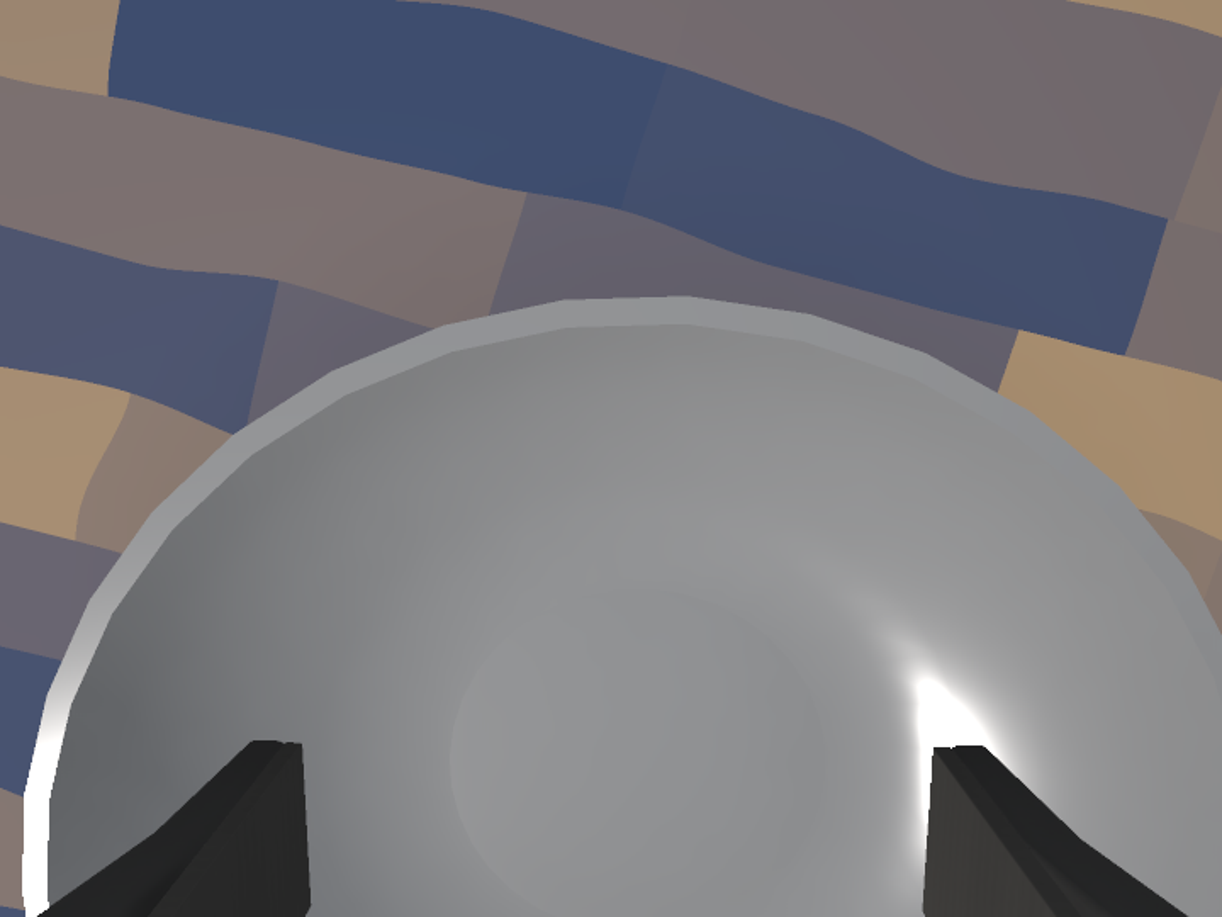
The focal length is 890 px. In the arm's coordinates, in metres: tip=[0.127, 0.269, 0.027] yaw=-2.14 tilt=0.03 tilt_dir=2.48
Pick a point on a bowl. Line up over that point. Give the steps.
Bowl: pixel (640, 629)
Going straight down, the gripper lands at: (617, 710)
Error right in the picture ≈ 0.004 m
Error up in the picture ≈ 0.014 m
Picture right, in the arm's axes = (cos(yaw), sin(yaw)) = (cos(-2.14), sin(-2.14)) = (-0.539, -0.842)
Picture up, in the arm's axes = (-sin(yaw), cos(yaw)) = (0.842, -0.539)
Move = error right · picture right + error up · picture up = 0.004 · (-0.539, -0.842) + 0.014 · (0.842, -0.539) = (0.010, -0.011) m
Goal = tip + move = (0.127, 0.269) + (0.010, -0.011) = (0.137, 0.258) m
Distance to move = √(0.010² + (-0.011)²) = 0.015 m
Lined up before the move (within 0.02 m)? 0.015 < 0.02, so yes
